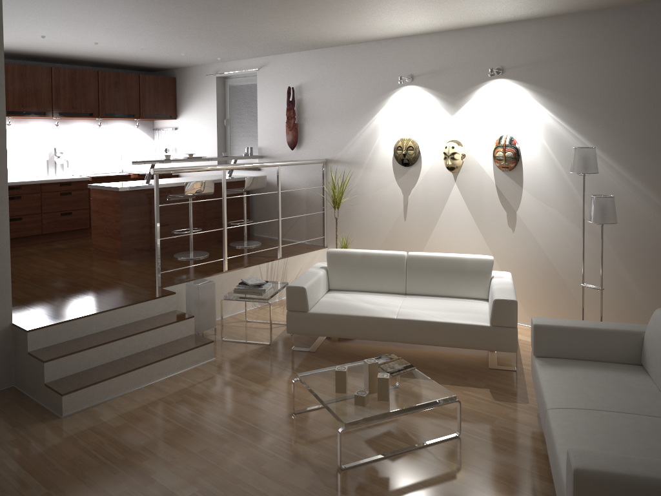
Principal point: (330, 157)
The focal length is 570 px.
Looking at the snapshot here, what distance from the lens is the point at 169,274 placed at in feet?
17.8

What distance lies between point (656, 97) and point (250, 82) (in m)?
4.94

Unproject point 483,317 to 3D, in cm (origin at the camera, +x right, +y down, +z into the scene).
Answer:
(116, 121, 427)

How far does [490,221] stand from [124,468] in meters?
3.70

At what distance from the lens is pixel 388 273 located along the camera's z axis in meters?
4.93

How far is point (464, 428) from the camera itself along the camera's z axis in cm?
341

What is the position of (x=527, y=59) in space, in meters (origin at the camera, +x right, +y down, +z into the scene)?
(1.78, -0.89, 5.12)

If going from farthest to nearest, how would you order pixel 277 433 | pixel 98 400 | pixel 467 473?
pixel 98 400, pixel 277 433, pixel 467 473

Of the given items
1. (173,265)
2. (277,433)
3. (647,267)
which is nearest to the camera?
(277,433)

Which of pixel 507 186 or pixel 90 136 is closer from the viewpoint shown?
pixel 507 186

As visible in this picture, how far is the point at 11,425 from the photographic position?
349 centimetres

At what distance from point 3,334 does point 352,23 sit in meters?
3.74

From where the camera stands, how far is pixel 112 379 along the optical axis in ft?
12.6

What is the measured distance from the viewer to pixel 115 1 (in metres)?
4.28

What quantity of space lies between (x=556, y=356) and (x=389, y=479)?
1316 mm

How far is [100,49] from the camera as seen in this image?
6580 millimetres

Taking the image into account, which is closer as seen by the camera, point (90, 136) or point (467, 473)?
point (467, 473)

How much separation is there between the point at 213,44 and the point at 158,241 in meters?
2.43

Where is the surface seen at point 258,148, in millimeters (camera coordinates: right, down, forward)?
(-948, -122, 7443)

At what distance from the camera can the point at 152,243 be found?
6.36m

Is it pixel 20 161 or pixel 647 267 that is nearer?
pixel 647 267

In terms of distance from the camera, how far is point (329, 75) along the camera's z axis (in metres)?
6.62

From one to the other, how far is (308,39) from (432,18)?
1544mm
